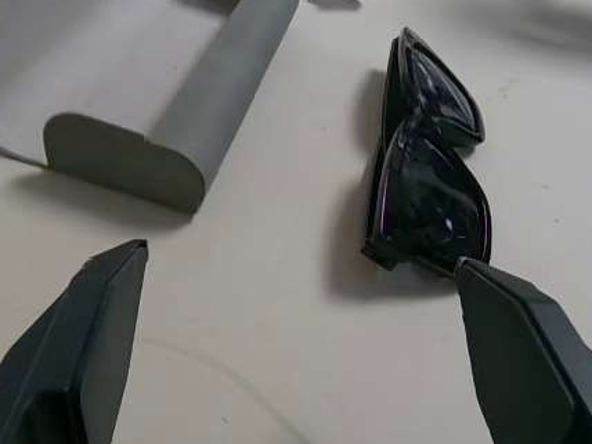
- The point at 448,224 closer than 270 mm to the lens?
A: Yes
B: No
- A
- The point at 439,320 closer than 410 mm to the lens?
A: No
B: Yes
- B
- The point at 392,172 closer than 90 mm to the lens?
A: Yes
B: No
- B
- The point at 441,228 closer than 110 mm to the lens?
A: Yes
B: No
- B
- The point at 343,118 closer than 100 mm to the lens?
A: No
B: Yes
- A
